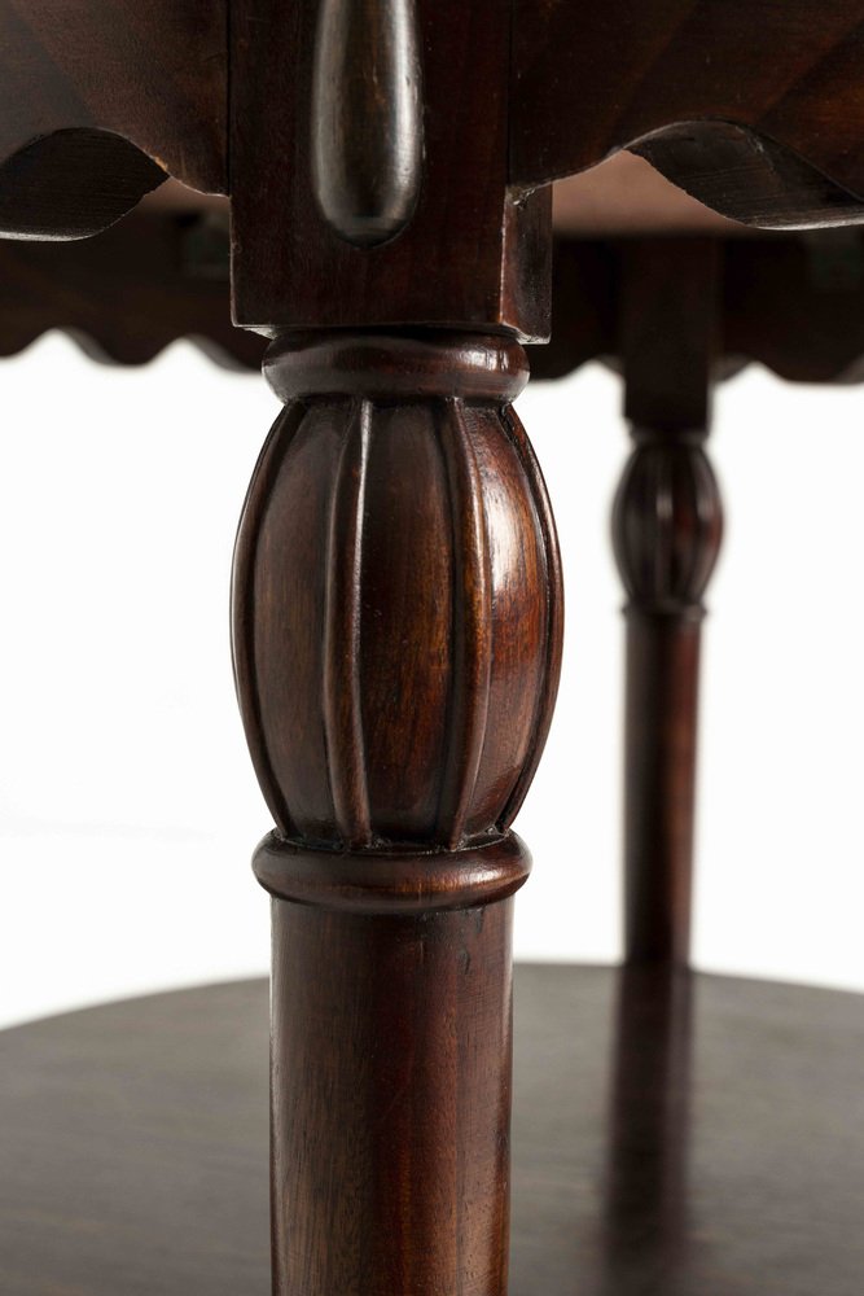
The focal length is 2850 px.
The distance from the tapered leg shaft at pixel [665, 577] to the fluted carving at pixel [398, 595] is 455 mm.
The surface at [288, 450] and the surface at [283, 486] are 8 mm apart.
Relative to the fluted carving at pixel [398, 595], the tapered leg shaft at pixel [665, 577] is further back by 445 mm.
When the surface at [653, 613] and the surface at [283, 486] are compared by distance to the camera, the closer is the surface at [283, 486].
